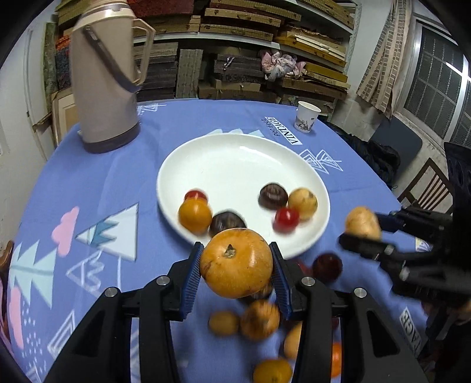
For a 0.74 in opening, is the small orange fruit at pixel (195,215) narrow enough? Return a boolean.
false
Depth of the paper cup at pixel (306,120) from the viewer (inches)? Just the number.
18.5
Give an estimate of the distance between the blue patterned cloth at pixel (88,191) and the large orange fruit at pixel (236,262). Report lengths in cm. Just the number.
29.8
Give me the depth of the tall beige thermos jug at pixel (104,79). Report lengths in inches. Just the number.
8.4
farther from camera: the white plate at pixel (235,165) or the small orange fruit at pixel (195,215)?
white plate
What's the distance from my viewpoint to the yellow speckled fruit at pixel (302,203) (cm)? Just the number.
22.7
